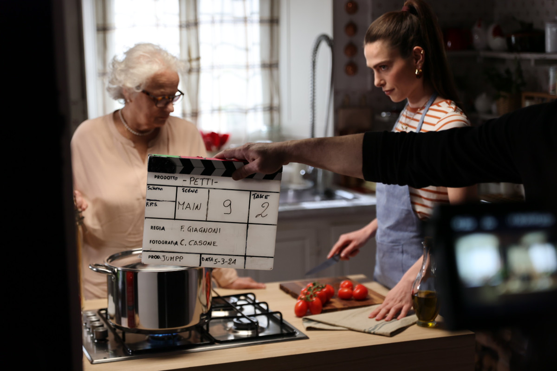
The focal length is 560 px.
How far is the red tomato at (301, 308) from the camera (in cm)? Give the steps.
Endpoints: (301, 299), (301, 317)
Physical size ≈ 4.8 cm
Size in pixels = 317 - 299 = 18 px
Depth = focal length * physical size / size in pixels = 560 * 4.8 / 18 = 149.3 cm
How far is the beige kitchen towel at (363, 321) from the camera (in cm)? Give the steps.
Endpoints: (308, 315), (408, 326)
Physical size ≈ 25.7 cm
Size in pixels = sqrt((408 - 308)^2 + (326 - 315)^2) = 101 px
Depth = focal length * physical size / size in pixels = 560 * 25.7 / 101 = 142.5 cm
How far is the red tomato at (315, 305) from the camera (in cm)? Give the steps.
Endpoints: (315, 296), (315, 314)
Physical size ≈ 4.8 cm
Size in pixels = 314 - 296 = 18 px
Depth = focal length * physical size / size in pixels = 560 * 4.8 / 18 = 149.3 cm
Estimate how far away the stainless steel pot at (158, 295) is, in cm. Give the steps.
Endpoints: (90, 269), (211, 269)
Physical size ≈ 27.5 cm
Size in pixels = 211 - 90 = 121 px
Depth = focal length * physical size / size in pixels = 560 * 27.5 / 121 = 127.3 cm
